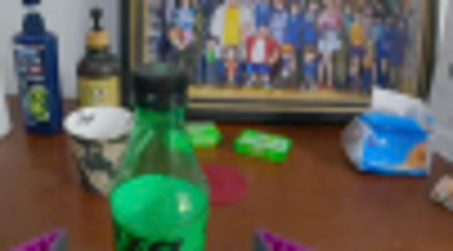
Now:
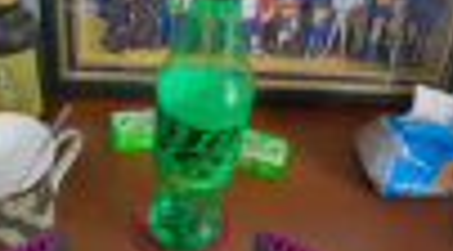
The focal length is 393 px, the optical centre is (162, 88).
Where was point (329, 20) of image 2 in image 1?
[317, 60]
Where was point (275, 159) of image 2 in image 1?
[280, 149]
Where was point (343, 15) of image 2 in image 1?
[327, 56]
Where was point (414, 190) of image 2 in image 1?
[389, 168]
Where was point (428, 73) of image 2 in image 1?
hidden
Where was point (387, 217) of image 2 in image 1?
[366, 185]
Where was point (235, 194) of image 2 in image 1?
[252, 170]
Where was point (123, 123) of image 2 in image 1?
hidden
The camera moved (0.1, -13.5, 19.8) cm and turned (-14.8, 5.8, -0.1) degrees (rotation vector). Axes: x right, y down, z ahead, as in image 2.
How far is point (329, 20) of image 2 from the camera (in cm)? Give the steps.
Same point in image 1: (317, 60)
Lens distortion: too large to triangulate
Depth ~ 46.4 cm
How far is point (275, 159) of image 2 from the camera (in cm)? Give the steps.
Same point in image 1: (280, 149)
Lens distortion: too large to triangulate
Depth ~ 40.0 cm
